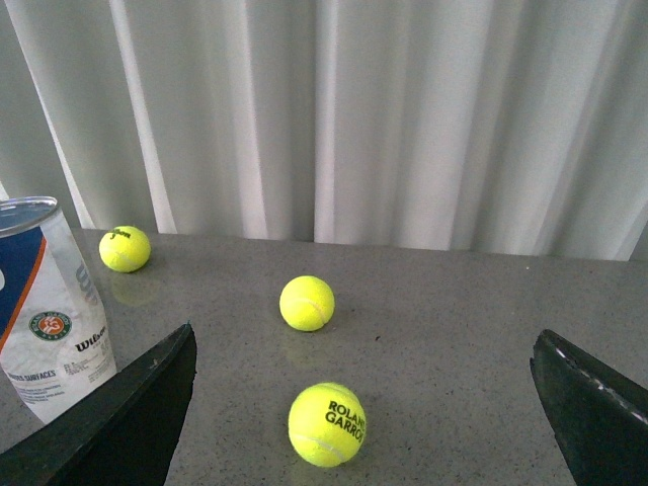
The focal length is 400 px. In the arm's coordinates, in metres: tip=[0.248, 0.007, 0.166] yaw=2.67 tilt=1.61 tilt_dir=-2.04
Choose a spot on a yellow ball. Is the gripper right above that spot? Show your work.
Yellow ball: at (327, 420)
Where the gripper would land: below the image
Gap right in the image ≈ -0.011 m
Gap up in the image ≈ 0.146 m
Image right, in the arm's axes = (cos(yaw), sin(yaw)) = (cos(2.67), sin(2.67)) = (-0.891, 0.454)
Image up, in the arm's axes = (-sin(yaw), cos(yaw)) = (-0.454, -0.891)
Move = gap right × image right + gap up × image up = -0.011 × (-0.891, 0.454) + 0.146 × (-0.454, -0.891) = (-0.056, -0.135) m
New position = tip + move = (0.248, 0.007) + (-0.056, -0.135) = (0.192, -0.128) m
Distance to move = √((-0.056)² + (-0.135)²) = 0.146 m
Lined up (within 0.02 m)? 0.146 ≥ 0.02, so no
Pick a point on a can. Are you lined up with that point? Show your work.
Can: at (57, 358)
Where the gripper would land: below the image
Gap right in the image ≈ -0.216 m
Gap up in the image ≈ 0.151 m
Image right, in the arm's axes = (cos(yaw), sin(yaw)) = (cos(2.67), sin(2.67)) = (-0.891, 0.454)
Image up, in the arm's axes = (-sin(yaw), cos(yaw)) = (-0.454, -0.891)
Move = gap right × image right + gap up × image up = -0.216 × (-0.891, 0.454) + 0.151 × (-0.454, -0.891) = (0.124, -0.233) m
New position = tip + move = (0.248, 0.007) + (0.124, -0.233) = (0.372, -0.226) m
Distance to move = √(0.124² + (-0.233)²) = 0.264 m
Lined up (within 0.02 m)? 0.264 ≥ 0.02, so no
